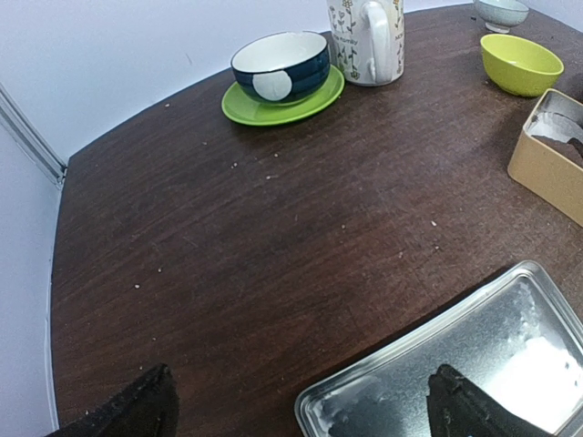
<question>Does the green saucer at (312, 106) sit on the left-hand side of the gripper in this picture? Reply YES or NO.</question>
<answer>NO.</answer>
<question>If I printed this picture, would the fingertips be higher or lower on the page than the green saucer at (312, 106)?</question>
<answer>Lower.</answer>
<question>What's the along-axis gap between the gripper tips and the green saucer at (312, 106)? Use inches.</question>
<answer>11.3 in.</answer>
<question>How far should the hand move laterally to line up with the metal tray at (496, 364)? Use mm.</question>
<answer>123 mm to the right.</answer>
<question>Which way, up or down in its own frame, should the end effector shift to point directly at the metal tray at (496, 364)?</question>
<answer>Down.</answer>
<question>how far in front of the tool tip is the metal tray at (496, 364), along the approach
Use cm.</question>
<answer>4.2 cm.</answer>
